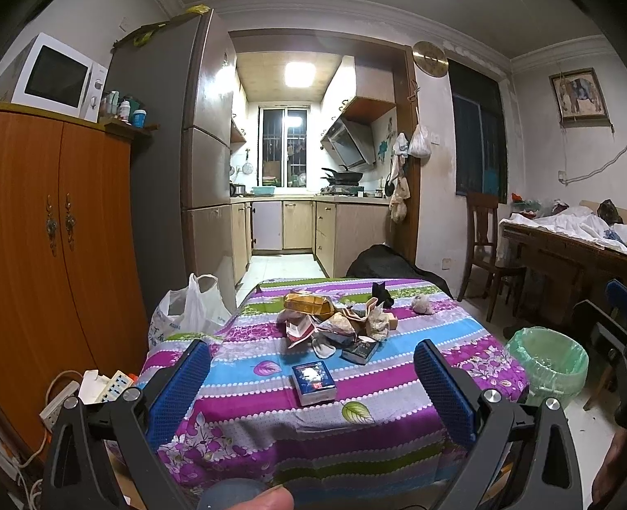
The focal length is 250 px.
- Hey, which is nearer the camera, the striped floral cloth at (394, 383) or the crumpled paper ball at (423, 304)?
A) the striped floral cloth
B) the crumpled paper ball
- A
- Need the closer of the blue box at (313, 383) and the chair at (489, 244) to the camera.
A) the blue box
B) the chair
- A
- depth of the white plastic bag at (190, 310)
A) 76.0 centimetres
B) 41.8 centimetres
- A
